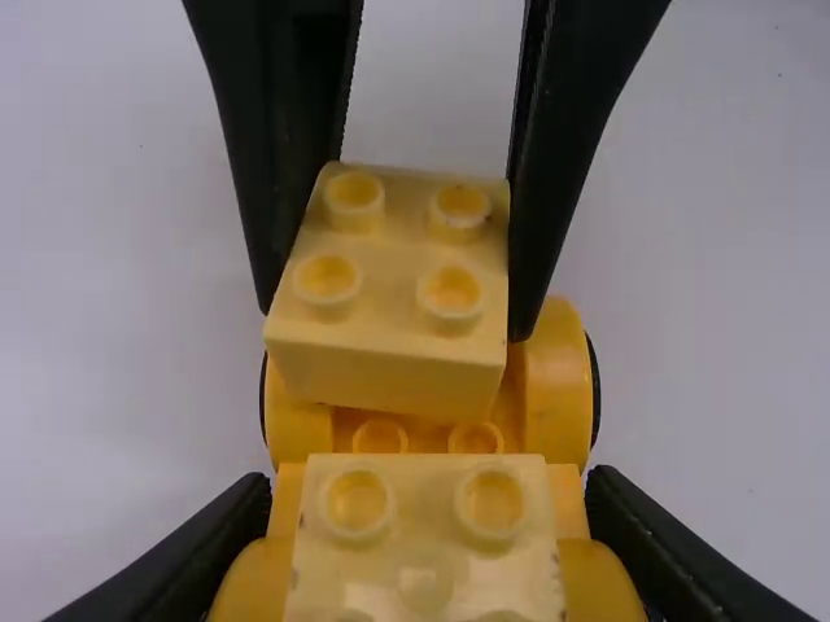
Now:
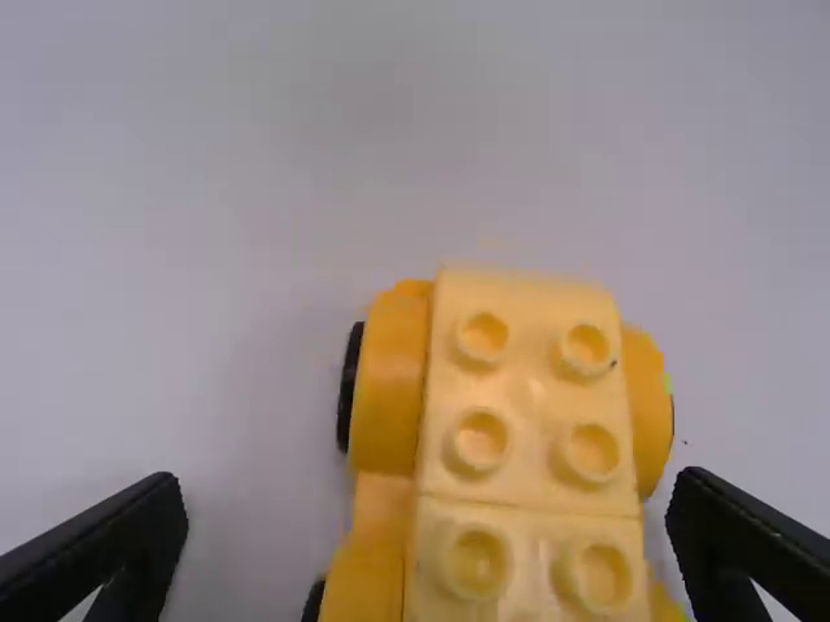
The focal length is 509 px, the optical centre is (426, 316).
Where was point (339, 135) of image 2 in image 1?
hidden
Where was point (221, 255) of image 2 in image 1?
[142, 277]
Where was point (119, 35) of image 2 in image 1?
[58, 99]
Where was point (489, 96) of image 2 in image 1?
[402, 118]
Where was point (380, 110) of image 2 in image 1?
hidden
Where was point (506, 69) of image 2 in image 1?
[418, 94]
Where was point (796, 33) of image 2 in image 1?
[689, 42]
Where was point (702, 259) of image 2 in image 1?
[607, 239]
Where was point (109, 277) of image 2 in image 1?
[33, 305]
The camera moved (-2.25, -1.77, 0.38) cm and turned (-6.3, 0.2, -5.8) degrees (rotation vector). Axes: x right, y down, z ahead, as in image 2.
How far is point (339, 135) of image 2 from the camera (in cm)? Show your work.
Match in image 1: hidden, so can't triangulate
Estimated depth ≈ 15.5 cm
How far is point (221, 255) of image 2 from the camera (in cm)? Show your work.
Match in image 1: (142, 277)
Lens distortion: small
Corrected for the turn = (142, 277) rotated by (6.3, -0.2, 5.8) degrees = (143, 191)
Shift in x = 143 − 221 = -78 px
Pixels from centre = 143 − 426 = -283 px
Depth = (focal length × move right − pixels from centre × move ahead) / shift = (509 × (-2.25) − (-283) × 0.38) / (-78) = (-1145.25 − (-107.54)) / (-78) = -1037.71 / (-78) = 13.3 cm
